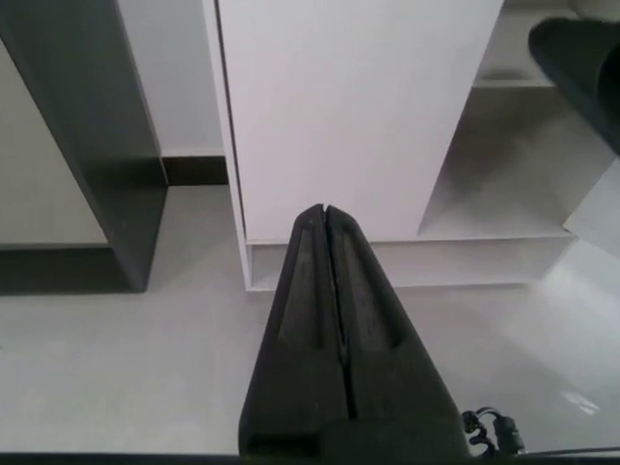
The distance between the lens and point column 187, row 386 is 46.9 cm.
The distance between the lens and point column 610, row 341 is 54.0 cm.
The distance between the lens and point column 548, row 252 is 53.4 cm.
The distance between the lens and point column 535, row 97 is 55.4 cm.
